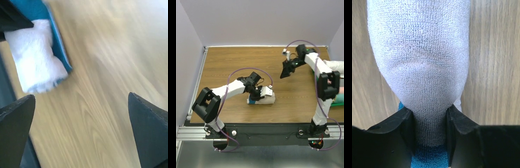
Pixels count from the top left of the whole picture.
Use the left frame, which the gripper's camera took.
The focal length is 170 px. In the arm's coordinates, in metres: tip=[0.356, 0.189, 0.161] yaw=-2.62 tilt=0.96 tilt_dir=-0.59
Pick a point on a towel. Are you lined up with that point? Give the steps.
Towel: pixel (37, 59)
Going straight down, the gripper lands at: (130, 84)
Error right in the image ~ -0.135 m
Error up in the image ~ 0.041 m
Image right, in the arm's axes = (cos(yaw), sin(yaw)) = (cos(-2.62), sin(-2.62)) = (-0.867, -0.498)
Image up, in the arm's axes = (-sin(yaw), cos(yaw)) = (0.498, -0.867)
Move = error right * image right + error up * image up = -0.135 * (-0.867, -0.498) + 0.041 * (0.498, -0.867) = (0.137, 0.032) m
Target = tip + move = (0.356, 0.189) + (0.137, 0.032) = (0.493, 0.221) m
Length of the move = sqrt(0.137**2 + 0.032**2) = 0.141 m
Lined up (within 0.02 m)? 0.141 >= 0.02, so no
